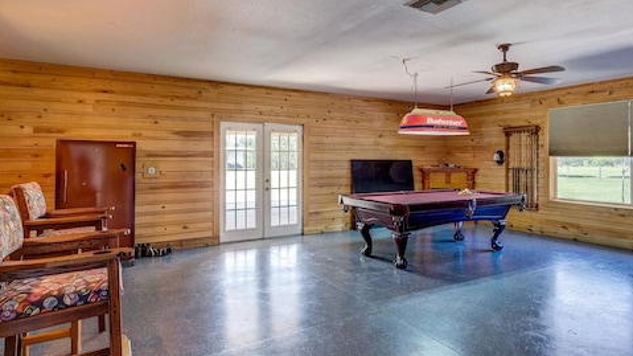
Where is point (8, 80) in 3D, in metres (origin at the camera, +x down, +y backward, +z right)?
(-1.22, -5.03, -3.82)

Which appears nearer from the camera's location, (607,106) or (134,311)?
(134,311)

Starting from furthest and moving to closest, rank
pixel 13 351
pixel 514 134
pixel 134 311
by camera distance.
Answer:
1. pixel 514 134
2. pixel 134 311
3. pixel 13 351

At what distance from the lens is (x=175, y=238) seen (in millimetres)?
6050

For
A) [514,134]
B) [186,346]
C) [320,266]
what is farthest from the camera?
[514,134]

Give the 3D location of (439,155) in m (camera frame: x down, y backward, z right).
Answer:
(-0.51, -8.68, 2.78)

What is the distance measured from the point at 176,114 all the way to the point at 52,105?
4.98ft

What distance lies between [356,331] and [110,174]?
4.00m

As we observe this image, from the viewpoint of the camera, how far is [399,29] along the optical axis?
3.66 metres

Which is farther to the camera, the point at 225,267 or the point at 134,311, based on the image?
the point at 225,267

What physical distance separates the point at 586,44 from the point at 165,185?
5688 millimetres

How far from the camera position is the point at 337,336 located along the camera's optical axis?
3083mm

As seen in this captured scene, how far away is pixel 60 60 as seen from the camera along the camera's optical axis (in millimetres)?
5020

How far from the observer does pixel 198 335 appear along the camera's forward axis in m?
3.16

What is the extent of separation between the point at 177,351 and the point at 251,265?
2.23 m

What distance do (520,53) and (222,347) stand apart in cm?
426

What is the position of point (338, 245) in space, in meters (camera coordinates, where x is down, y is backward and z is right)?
(1.05, -6.18, 0.37)

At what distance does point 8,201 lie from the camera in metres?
2.43

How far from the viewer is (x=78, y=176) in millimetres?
5236

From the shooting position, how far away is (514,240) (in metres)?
6.36

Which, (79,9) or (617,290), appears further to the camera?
(617,290)

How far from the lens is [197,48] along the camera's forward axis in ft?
14.3

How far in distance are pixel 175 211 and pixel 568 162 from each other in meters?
6.58
